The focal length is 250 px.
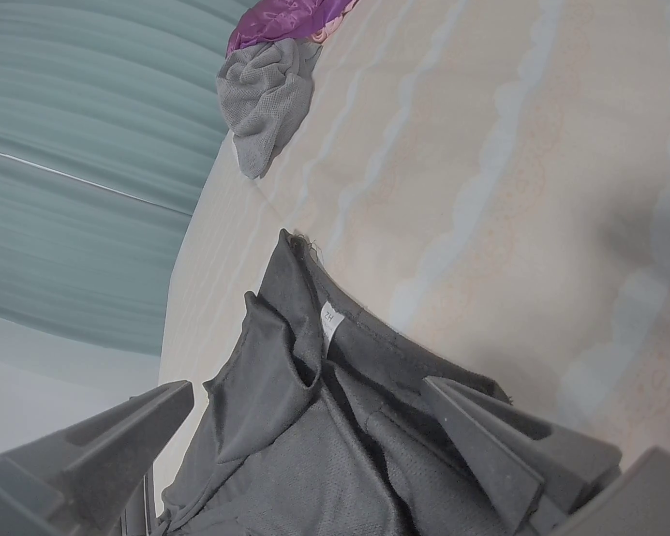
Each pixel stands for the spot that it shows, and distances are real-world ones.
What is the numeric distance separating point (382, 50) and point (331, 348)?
25.1 centimetres

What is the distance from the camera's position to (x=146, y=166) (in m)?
1.19

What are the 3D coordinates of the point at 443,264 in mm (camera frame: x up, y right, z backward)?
(1, 49, -110)

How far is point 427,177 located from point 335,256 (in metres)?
0.08

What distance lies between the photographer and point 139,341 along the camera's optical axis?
1916mm

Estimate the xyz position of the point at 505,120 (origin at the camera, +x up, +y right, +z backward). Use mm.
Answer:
(66, 81, -95)

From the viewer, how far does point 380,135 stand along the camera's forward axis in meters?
0.16

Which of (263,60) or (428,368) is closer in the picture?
(428,368)

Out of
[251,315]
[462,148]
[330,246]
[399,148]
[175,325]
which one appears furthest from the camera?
[175,325]

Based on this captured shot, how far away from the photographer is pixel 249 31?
27.6 cm

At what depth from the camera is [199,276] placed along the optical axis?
1.741 feet

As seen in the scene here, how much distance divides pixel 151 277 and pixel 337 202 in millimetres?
2035

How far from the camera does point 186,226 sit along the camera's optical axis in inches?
60.49

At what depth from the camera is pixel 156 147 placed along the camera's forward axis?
1.16m

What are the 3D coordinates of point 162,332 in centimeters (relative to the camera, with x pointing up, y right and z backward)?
(-61.6, -158.7, -197.4)

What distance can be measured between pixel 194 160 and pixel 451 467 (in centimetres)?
170.4

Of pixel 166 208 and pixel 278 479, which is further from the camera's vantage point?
pixel 166 208

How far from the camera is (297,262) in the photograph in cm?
18.4

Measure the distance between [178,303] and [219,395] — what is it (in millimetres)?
647

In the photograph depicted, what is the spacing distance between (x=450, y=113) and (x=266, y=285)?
0.599 ft

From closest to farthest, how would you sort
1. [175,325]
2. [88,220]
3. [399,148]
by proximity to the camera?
1. [399,148]
2. [175,325]
3. [88,220]

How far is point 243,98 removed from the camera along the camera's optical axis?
278 millimetres

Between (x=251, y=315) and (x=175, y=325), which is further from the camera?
(x=175, y=325)
